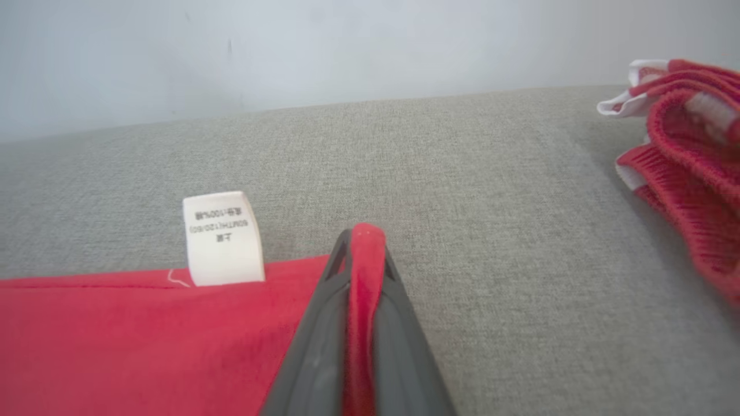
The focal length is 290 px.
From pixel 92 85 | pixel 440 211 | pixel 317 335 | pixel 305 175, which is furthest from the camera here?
pixel 92 85

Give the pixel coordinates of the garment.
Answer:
(363, 271)

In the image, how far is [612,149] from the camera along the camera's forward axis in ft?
0.539

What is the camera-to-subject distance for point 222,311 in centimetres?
11.2

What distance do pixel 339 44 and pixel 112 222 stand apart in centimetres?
29.4

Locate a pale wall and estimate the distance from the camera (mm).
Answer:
[347,52], 334 mm

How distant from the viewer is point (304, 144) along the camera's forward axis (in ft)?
0.621

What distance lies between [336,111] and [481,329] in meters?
0.183

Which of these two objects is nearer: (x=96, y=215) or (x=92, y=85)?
(x=96, y=215)

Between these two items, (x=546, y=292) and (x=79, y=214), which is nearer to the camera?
(x=546, y=292)

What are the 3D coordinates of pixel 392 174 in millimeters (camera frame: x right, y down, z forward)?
(12, -32, 162)

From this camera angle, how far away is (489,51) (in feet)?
1.083

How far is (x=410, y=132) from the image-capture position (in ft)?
0.622

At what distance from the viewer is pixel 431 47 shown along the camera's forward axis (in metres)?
0.328

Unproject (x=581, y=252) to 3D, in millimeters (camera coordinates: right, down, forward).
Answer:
(92, 10, 123)

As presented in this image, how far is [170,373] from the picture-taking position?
0.320 ft

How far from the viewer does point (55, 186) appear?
18.1 centimetres

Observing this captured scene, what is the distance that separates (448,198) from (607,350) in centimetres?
8.9

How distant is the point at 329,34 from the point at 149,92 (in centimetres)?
25.5

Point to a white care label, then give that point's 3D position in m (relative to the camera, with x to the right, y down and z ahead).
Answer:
[222,237], at (-0.059, 0.003, 0.112)
